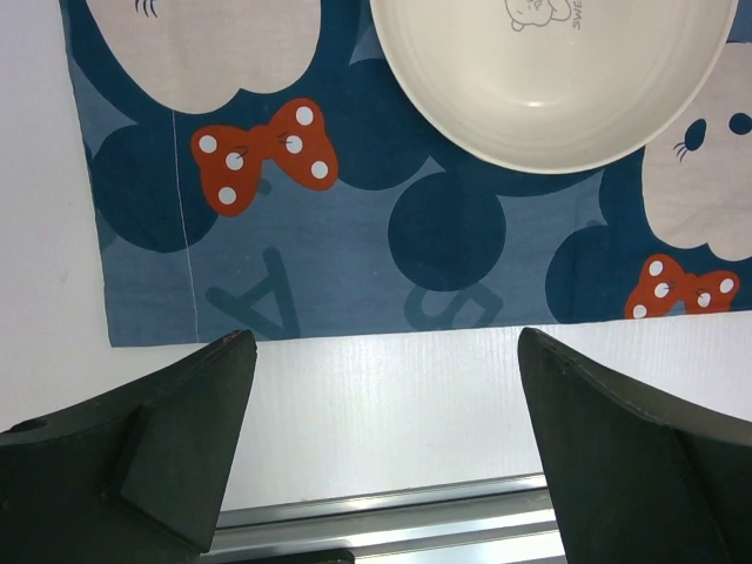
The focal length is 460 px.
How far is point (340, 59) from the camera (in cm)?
25.2
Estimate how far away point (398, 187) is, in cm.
27.0
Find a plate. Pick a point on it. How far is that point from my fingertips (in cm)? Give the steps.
Where the fingertips would meet: pixel (384, 341), depth ≈ 14.9 cm
Plate: pixel (552, 82), depth ≈ 26.6 cm
Forward = object depth - fingertip depth = 26.6 - 14.9 = 11.7 cm
Right of the fingertips ≈ 9.9 cm
Down from the fingertips ≈ -13.6 cm
Total distance = sqrt(forward^2 + right^2 + down^2) = sqrt(11.7^2 + 9.9^2 + (-13.6)^2) = 20.5 cm
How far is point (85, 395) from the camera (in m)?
0.273
